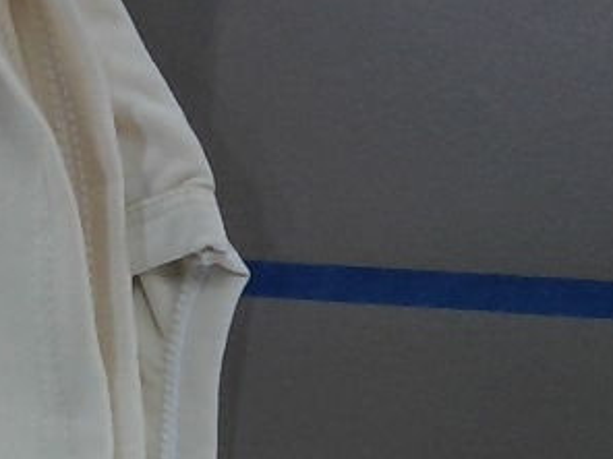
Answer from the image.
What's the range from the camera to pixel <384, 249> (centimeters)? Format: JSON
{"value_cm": 25.8}
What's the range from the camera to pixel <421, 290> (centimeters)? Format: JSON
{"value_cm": 25.7}
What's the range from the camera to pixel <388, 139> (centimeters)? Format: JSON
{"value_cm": 26.2}
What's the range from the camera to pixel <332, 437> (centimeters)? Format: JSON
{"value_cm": 25.3}
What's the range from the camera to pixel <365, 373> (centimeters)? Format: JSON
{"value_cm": 25.5}
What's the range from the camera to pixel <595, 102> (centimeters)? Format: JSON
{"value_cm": 26.0}
